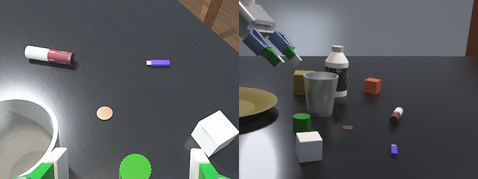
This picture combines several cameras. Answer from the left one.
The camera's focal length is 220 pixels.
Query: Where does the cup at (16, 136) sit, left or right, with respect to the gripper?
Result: left
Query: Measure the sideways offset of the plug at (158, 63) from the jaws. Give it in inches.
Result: right by 1.1 in
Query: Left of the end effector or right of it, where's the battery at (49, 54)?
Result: left
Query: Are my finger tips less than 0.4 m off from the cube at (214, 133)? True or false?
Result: true
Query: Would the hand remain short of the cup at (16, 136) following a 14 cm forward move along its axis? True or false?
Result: false
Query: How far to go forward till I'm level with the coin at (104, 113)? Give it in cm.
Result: 15.9 cm
